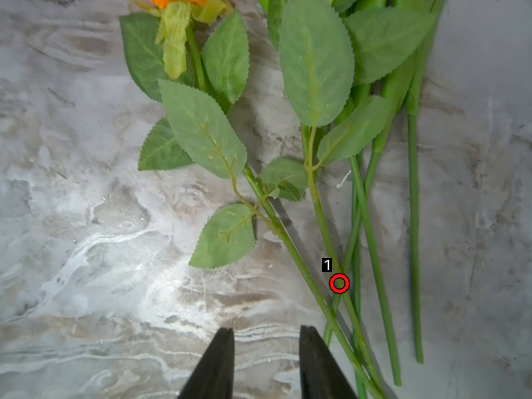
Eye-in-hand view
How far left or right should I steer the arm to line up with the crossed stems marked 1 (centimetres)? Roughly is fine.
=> The left/right displacement of the crossed stems marked 1 relative to the tool tip is 5 cm right.
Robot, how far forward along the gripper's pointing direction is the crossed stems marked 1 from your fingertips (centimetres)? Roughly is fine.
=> The gripper's remaining advance to be level with the crossed stems marked 1 is 6 cm.
